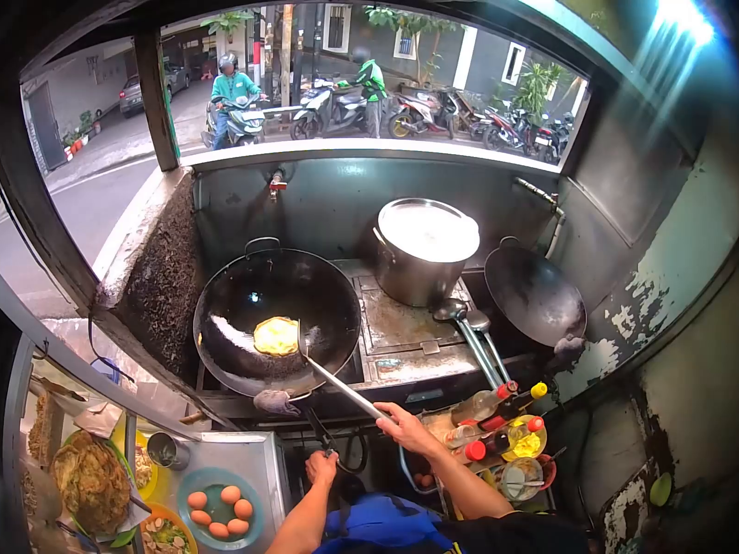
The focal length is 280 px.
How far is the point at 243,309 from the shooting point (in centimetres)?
81.3

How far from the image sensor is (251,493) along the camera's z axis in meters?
0.48

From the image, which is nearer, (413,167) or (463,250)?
(463,250)

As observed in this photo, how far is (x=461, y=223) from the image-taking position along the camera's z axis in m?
0.88

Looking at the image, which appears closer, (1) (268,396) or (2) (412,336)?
(1) (268,396)

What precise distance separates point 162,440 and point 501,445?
0.89 meters

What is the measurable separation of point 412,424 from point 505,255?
0.85 m

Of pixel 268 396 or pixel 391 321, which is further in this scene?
pixel 391 321

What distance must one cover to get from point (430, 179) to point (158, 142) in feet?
3.07

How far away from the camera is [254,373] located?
69.9cm

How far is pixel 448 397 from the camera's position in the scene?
34.50 inches

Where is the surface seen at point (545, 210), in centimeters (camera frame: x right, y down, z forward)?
(85.1, -32.6, 115.2)

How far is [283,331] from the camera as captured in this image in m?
0.83

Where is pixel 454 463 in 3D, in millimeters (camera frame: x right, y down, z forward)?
(152, 323, 402)

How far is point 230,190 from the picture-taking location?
0.83m

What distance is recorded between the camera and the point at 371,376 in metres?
0.75

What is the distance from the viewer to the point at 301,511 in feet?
1.30

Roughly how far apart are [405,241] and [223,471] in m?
0.80

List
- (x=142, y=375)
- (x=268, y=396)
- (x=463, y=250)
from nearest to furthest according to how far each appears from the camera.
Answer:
1. (x=268, y=396)
2. (x=463, y=250)
3. (x=142, y=375)

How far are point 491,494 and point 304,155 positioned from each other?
1021 mm

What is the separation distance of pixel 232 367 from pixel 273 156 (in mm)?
673

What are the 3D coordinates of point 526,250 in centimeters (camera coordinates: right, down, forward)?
(66.4, -11.4, 106.4)

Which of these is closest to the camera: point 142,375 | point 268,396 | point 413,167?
point 268,396
